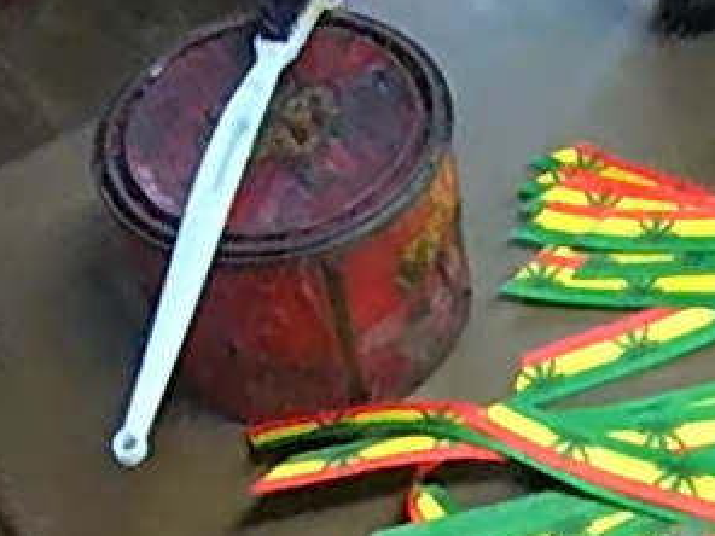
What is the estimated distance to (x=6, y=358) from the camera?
1.544 feet

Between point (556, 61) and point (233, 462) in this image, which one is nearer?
point (233, 462)

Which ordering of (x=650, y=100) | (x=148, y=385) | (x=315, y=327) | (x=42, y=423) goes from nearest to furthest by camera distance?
(x=148, y=385), (x=315, y=327), (x=42, y=423), (x=650, y=100)

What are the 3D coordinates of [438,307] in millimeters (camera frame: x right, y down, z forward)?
(26, 13, 427)

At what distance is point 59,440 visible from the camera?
44.1cm

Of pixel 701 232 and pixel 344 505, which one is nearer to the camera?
pixel 344 505

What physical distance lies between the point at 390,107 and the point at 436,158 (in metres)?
0.027

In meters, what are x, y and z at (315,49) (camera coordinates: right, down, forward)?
(-0.013, -0.068, 0.423)

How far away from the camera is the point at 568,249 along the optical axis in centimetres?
46.3

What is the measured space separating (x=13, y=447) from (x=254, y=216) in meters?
0.128

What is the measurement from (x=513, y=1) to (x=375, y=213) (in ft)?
0.676

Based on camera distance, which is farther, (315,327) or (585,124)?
(585,124)

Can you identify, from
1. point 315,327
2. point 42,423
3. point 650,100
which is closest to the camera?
point 315,327

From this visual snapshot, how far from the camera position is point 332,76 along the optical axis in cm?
41.9

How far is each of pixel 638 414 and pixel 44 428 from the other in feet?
0.625

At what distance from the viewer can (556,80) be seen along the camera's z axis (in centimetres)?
54.6

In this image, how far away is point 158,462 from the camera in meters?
0.434

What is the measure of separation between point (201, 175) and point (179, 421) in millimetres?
97

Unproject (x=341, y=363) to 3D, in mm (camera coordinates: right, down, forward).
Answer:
(-5, 29, 417)

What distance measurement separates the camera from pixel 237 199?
0.387m

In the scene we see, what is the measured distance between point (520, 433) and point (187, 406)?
0.108 m

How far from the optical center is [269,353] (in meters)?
0.404

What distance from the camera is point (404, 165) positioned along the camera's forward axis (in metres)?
0.385
